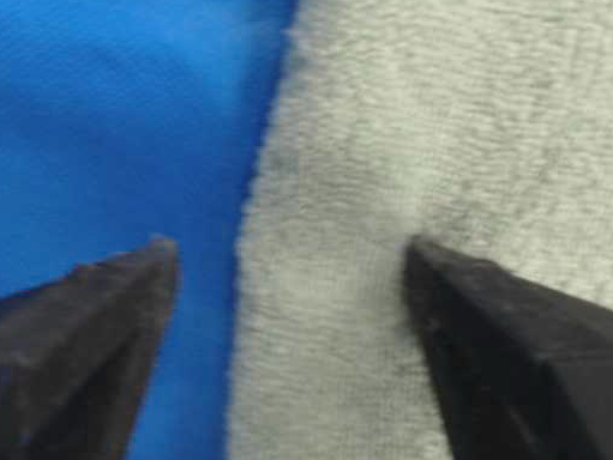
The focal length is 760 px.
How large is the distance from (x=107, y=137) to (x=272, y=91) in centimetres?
2.8

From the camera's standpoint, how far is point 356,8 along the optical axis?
0.376 feet

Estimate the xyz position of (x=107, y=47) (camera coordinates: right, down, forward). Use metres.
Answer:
(-0.031, -0.029, 0.118)

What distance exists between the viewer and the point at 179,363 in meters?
0.136

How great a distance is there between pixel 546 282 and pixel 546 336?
0.040 m

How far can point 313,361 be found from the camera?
133 millimetres

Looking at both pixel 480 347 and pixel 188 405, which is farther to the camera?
pixel 188 405

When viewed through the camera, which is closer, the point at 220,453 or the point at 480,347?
the point at 480,347

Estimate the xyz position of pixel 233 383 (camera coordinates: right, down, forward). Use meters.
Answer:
(-0.013, 0.028, 0.136)

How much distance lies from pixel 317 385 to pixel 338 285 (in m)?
0.019

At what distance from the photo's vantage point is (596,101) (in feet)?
0.405

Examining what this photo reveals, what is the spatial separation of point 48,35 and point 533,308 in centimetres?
8.1

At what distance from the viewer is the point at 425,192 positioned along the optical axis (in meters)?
0.124

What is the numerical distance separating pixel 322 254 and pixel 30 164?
50 mm

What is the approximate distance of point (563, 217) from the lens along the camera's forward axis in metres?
0.126

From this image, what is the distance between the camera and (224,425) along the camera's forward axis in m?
0.139

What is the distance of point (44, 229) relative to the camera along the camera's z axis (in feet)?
0.406

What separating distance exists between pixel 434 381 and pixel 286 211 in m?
0.038

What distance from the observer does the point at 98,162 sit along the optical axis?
0.123m

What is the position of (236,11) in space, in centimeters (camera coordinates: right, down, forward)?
(-1.1, -3.5, 12.0)
